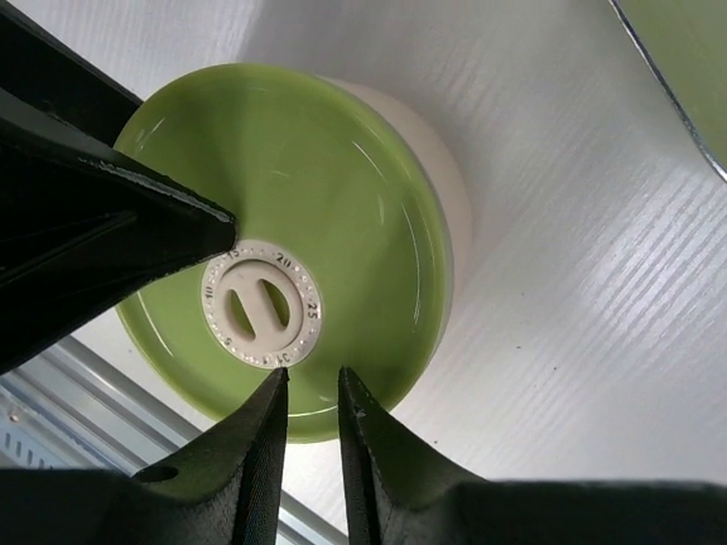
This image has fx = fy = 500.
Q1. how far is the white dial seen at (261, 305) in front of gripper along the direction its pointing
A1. 1.8 cm

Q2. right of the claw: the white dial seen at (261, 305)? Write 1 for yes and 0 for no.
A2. 0

